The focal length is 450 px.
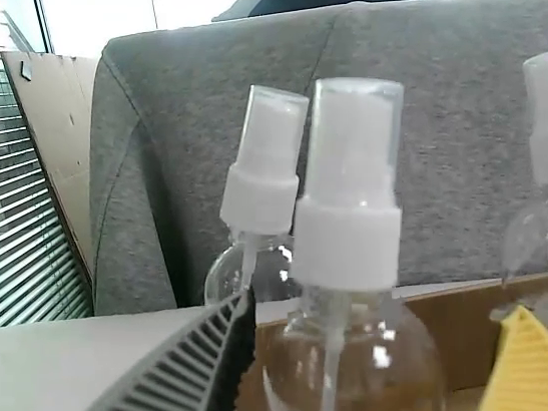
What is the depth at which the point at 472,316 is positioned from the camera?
201 millimetres

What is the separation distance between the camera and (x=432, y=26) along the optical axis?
0.298 m

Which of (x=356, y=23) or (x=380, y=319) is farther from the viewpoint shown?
(x=356, y=23)

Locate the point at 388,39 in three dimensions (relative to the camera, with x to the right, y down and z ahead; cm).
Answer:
(7.6, -11.0, 29.9)

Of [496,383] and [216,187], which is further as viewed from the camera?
[216,187]

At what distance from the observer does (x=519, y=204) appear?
336mm

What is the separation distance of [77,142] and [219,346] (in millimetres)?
1063

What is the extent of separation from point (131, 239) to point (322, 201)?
25.6 centimetres

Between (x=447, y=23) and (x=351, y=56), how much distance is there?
0.067 meters

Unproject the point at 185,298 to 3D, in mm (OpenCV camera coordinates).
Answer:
(-72, 76, 373)

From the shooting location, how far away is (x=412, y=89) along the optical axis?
31.1 cm

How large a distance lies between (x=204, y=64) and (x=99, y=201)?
12.4 centimetres

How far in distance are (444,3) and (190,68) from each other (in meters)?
0.175

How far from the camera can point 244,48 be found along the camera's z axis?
12.17 inches

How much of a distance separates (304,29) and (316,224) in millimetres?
226

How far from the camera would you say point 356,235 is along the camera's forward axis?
0.358 ft

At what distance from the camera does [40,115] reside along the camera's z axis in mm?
967

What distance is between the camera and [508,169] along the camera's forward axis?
329mm

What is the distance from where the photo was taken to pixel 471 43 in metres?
0.303

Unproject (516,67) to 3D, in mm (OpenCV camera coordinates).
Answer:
(168, -95, 309)
